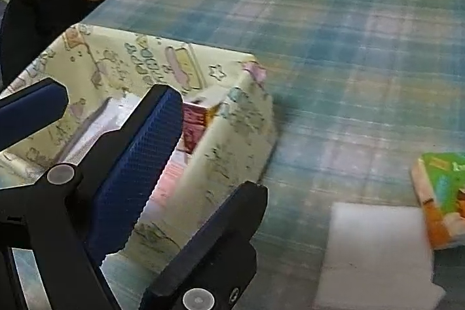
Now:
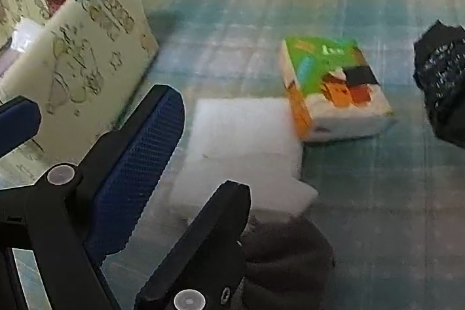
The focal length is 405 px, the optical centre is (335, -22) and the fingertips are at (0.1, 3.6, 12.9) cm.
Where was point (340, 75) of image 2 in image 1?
out of view
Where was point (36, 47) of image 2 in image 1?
[192, 172]
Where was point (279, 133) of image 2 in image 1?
[415, 242]
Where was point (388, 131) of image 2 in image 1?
out of view
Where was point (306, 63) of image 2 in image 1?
[442, 182]
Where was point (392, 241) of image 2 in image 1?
out of view
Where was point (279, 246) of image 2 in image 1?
out of view
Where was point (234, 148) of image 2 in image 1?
[375, 256]
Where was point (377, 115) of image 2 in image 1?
out of view
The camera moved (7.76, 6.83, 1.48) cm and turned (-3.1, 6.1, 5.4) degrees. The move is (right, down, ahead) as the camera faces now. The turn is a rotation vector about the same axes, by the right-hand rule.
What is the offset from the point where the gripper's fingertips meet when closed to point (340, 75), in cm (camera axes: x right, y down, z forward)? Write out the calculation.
In image 1: out of view, so can't triangulate
Depth by eye ~ 24.8 cm
Right of the camera = (x - centre x) * depth / focal length = (340 - 335) * 24.8 / 405 = 0.3 cm
Down from the camera = (y - centre y) * depth / focal length = (75 - (-22)) * 24.8 / 405 = 5.9 cm
From the fingertips = (right, down, depth) - fingertips = (0.3, 5.9, 24.8) - (0.1, 3.6, 12.9) = (0.2, 2.3, 11.9) cm
Would closing now pinch that exact spot? no
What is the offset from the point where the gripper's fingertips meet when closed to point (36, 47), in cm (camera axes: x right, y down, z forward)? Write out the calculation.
In image 1: (192, 172)
Lens distortion: too large to triangulate
Depth by eye ~ 18.0 cm
Right of the camera ~ -16.9 cm
Down from the camera ~ 3.9 cm
From the fingertips = (right, down, depth) - fingertips = (-16.9, 3.9, 18.0) - (0.1, 3.6, 12.9) = (-17.0, 0.3, 5.1) cm
Would closing now pinch that exact spot? no
